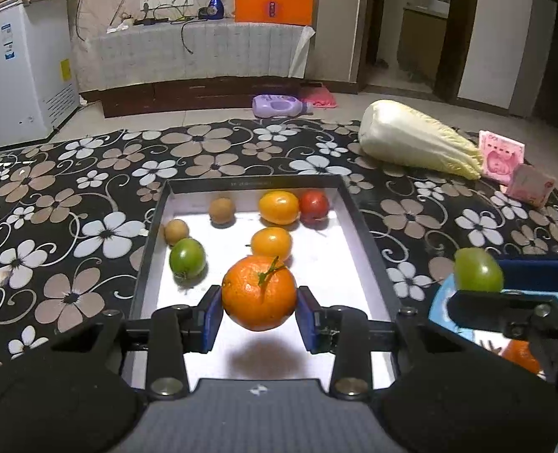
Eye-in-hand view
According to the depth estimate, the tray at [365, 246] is 9.9 inches from the camera.
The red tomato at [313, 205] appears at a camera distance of 11.6 inches.
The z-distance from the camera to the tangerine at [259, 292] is 5.6 inches.
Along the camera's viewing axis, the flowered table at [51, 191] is 12.9 inches out.
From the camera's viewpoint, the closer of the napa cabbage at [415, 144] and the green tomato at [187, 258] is the green tomato.
